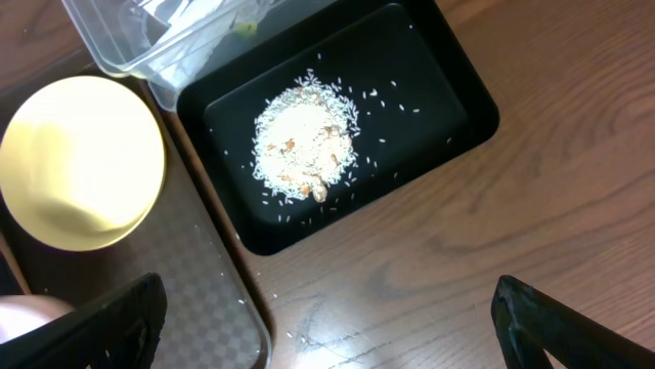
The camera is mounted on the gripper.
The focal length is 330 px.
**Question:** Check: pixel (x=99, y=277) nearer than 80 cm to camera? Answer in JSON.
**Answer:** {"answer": true}

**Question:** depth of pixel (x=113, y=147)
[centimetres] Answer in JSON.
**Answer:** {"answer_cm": 36.7}

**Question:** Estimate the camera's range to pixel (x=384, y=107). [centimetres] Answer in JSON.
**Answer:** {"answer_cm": 34.8}

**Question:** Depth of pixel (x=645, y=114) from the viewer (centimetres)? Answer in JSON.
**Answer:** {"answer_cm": 33.1}

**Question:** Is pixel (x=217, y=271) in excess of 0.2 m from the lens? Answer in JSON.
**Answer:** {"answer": true}

